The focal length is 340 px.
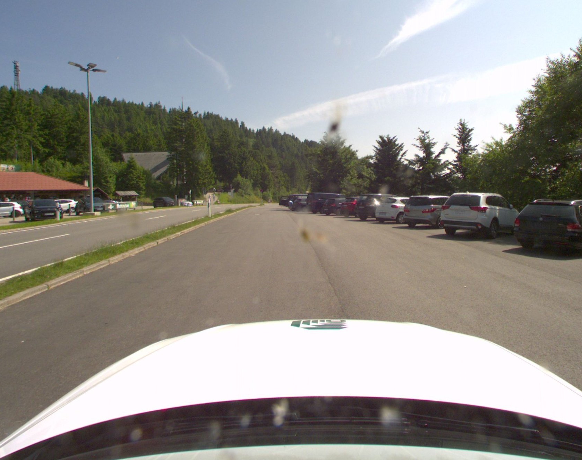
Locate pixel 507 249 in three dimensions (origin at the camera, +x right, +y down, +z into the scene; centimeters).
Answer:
(615, 54, 923)

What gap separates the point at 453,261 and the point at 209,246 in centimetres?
680

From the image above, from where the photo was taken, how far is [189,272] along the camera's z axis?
6944 millimetres

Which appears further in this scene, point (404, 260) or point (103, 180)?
point (103, 180)

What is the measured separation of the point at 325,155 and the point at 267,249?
34094 millimetres

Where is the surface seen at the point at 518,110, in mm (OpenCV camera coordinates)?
(12861, -6633, 17499)

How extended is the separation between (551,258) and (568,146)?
35.1 feet

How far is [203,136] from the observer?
254 feet

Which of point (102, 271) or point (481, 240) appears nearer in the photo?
point (102, 271)

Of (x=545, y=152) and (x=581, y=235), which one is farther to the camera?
(x=545, y=152)

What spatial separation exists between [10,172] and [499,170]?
214ft

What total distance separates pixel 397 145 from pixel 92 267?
30.1m

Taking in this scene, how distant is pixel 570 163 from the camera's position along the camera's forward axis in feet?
50.0

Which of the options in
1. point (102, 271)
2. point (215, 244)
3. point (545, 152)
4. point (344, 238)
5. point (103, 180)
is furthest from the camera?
point (103, 180)

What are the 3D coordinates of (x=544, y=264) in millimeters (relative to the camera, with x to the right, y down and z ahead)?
(5577, 739, 7133)

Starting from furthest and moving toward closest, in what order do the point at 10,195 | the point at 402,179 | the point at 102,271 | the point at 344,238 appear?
1. the point at 10,195
2. the point at 402,179
3. the point at 344,238
4. the point at 102,271

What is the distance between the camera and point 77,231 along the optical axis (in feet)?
51.1

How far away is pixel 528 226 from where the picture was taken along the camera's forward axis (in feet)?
29.1

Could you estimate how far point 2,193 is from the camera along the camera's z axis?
50555mm

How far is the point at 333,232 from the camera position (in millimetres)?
13241

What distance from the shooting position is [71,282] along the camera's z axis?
636 cm

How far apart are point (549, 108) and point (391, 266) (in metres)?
13.0

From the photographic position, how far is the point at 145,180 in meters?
72.6
